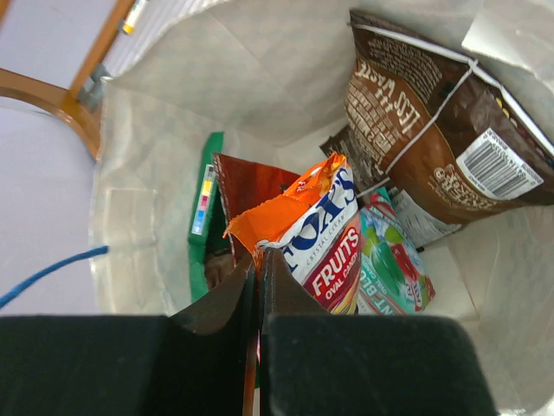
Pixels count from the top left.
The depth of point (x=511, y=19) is 148 millimeters.
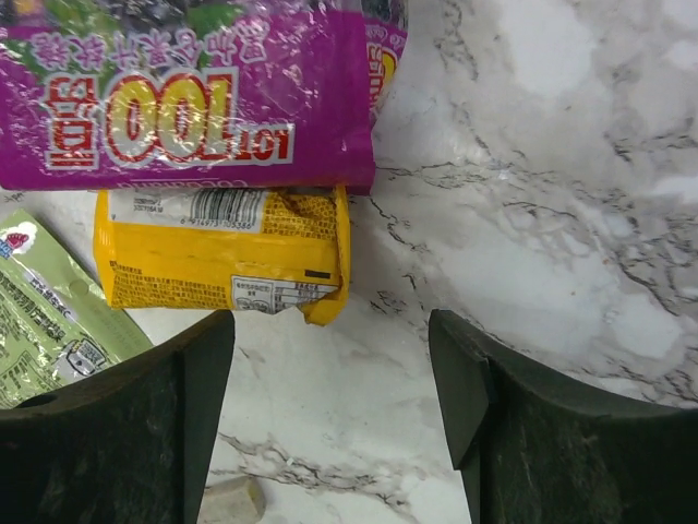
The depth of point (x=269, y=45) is 119 millimeters.
